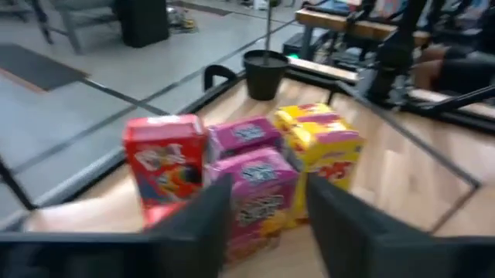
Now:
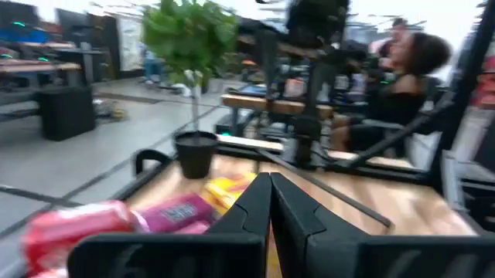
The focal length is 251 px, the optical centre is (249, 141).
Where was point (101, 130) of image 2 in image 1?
[174, 40]
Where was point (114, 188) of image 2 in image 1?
[185, 97]
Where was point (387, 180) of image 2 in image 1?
[480, 132]
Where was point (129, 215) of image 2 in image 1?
[204, 130]
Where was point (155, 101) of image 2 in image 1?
[224, 13]
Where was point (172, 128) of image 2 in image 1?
[239, 44]
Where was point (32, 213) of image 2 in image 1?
[121, 111]
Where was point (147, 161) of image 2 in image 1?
[216, 76]
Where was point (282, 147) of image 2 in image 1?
[357, 78]
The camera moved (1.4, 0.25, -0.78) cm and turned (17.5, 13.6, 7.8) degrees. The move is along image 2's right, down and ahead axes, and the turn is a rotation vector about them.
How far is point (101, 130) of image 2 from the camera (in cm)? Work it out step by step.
Match in image 1: (174, 40)
Lens distortion: small
With the camera's turn undone = (174, 40) rotated by (-17.5, -13.6, -7.8) degrees = (102, 131)
Parallax in x = 102 − 101 = 1 px, too small to triangulate
Estimated depth ≈ 357.9 cm
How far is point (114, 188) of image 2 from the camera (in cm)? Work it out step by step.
Match in image 1: (185, 97)
Lens distortion: small
With the camera's turn undone = (185, 97) rotated by (-17.5, -13.6, -7.8) degrees = (115, 188)
Parallax in x = 115 − 114 = 1 px, too small to triangulate
Estimated depth ≈ 218.4 cm
